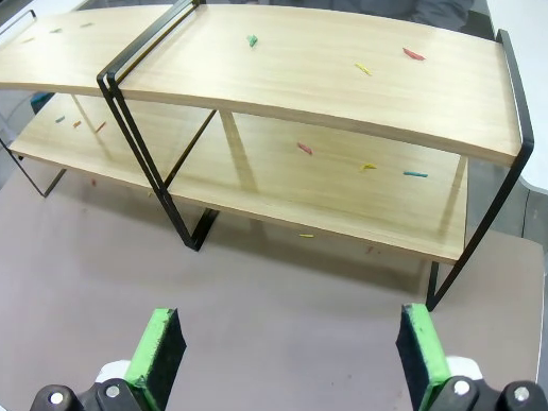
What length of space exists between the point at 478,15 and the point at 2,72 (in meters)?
2.402

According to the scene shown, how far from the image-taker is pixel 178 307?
1.935 feet

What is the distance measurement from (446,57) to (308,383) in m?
0.452

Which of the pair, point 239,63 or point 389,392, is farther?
point 389,392

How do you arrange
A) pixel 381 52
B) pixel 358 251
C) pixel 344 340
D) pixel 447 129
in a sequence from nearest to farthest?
pixel 447 129 → pixel 381 52 → pixel 344 340 → pixel 358 251

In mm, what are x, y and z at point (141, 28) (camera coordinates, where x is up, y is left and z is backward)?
(238, 178, -457)

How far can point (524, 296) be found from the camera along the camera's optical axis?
0.525 m

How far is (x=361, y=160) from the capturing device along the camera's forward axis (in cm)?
51.4

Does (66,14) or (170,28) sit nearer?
(170,28)

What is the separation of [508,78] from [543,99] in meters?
0.603

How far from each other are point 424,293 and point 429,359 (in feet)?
1.669

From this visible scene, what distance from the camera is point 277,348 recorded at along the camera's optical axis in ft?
1.756

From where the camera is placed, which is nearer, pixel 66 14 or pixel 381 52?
pixel 381 52

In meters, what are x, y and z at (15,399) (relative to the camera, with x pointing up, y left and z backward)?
(-0.341, 0.461, -0.506)

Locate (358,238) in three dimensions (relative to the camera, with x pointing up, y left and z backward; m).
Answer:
(-0.039, -0.100, -0.446)

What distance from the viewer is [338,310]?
1.836ft

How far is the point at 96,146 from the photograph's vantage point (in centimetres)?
59.7

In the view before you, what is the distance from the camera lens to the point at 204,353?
54.2 cm

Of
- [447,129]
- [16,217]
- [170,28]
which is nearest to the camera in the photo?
[447,129]

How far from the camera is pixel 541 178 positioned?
0.613 metres

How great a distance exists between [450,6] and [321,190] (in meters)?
0.513

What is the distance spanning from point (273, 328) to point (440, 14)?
2.221 feet

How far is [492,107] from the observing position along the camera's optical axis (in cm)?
30.4
